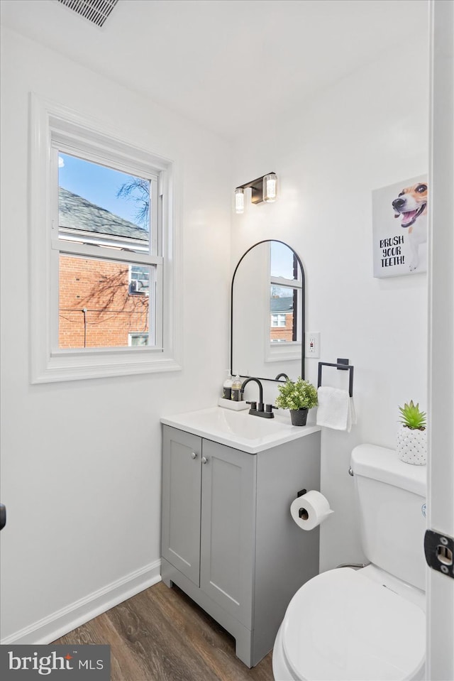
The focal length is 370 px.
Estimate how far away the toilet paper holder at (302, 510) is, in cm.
165.1
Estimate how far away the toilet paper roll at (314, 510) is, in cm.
161.6
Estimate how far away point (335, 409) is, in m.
1.71
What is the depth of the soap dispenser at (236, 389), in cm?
222.3
